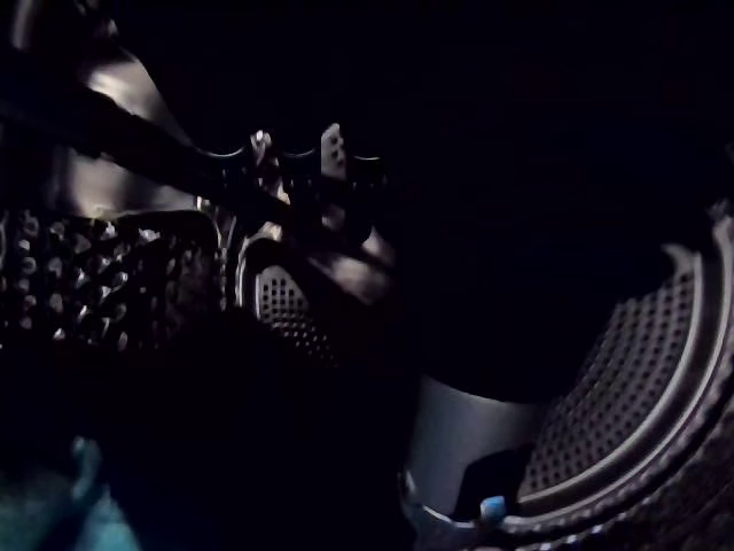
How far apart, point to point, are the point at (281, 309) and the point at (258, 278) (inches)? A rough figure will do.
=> 2
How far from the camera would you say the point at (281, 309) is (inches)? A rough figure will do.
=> 20
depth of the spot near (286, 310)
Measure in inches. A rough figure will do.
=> 20
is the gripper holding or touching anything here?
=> Can't tell, it's too dark to see whether the gripper is holding or touching anything.
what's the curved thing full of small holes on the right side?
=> It's a perforated metal surface with a rounded rim, but it's too dark to say what it belongs to.
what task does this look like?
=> Unclear, too dark to tell
